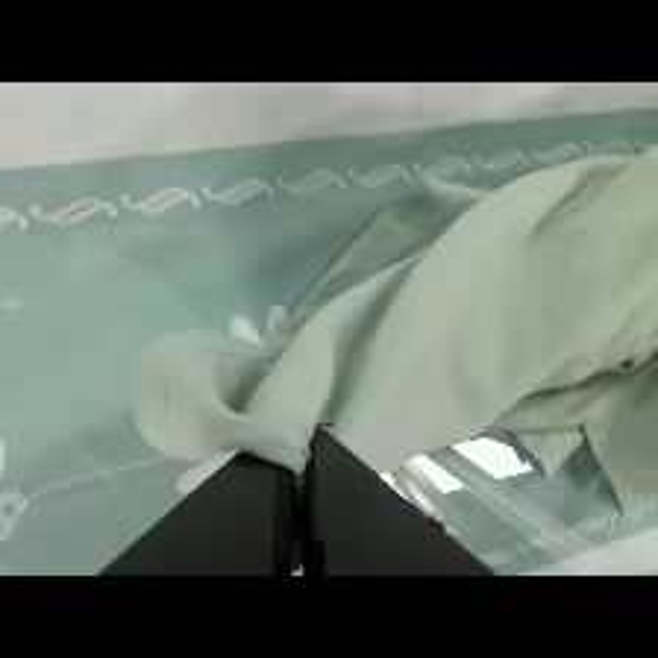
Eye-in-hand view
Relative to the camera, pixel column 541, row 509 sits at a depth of 418 mm.
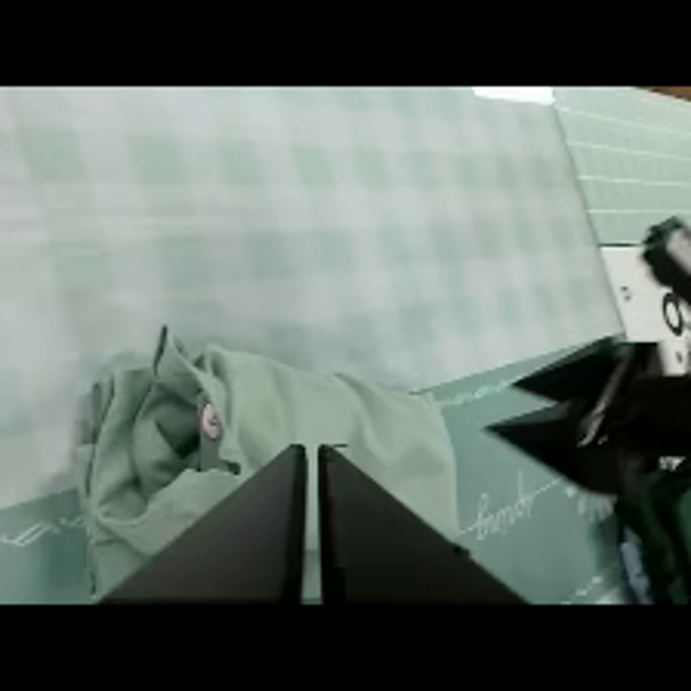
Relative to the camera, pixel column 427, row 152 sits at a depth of 749 mm.
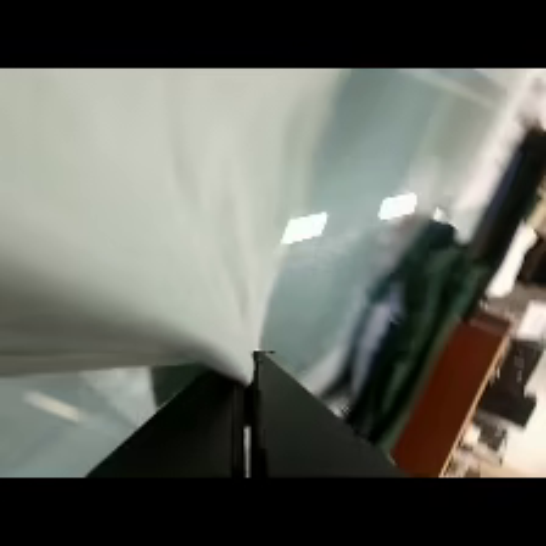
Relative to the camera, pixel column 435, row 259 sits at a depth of 538 mm.
